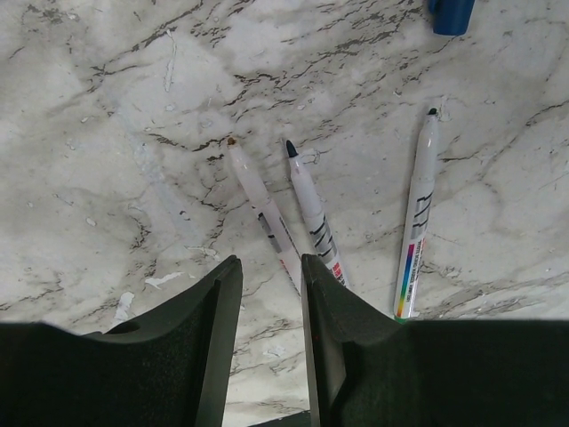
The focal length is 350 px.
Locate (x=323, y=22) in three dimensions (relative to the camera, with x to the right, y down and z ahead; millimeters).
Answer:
(12, -67, 118)

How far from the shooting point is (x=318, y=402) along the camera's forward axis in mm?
85

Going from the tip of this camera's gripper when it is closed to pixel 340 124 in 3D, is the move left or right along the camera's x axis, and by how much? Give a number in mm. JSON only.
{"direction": "right", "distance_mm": 29}

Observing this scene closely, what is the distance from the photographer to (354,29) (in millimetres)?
120

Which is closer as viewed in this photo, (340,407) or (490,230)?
(340,407)

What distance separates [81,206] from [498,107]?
0.592 ft

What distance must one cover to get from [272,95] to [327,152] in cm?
3.3

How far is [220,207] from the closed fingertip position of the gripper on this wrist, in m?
0.03

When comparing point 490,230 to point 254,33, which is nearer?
point 254,33

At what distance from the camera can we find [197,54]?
119mm

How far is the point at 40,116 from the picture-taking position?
124 millimetres

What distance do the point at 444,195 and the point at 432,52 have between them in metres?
0.07

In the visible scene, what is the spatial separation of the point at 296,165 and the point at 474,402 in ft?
0.39

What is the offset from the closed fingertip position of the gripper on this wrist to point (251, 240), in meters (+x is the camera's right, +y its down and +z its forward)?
(-0.011, -0.008, 0.020)

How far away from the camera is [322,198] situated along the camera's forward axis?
16.0 centimetres

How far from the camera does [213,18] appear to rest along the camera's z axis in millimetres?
113

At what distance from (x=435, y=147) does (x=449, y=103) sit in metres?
0.02

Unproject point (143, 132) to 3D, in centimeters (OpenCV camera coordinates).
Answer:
(-5.5, -3.2, 13.2)

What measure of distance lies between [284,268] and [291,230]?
0.02 m

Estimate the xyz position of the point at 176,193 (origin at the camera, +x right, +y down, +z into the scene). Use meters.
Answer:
(-0.048, -0.011, 0.149)

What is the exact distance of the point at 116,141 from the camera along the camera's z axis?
0.436 ft

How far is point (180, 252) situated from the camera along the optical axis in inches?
6.61

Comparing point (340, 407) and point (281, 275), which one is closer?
point (340, 407)

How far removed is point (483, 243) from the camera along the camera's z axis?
191 millimetres

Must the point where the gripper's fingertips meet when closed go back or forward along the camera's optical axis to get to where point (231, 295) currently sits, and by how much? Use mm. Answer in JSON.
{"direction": "back", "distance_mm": 31}

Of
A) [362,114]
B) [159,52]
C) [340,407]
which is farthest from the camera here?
[362,114]

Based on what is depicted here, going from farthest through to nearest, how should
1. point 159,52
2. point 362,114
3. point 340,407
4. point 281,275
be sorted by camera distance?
1. point 281,275
2. point 362,114
3. point 159,52
4. point 340,407
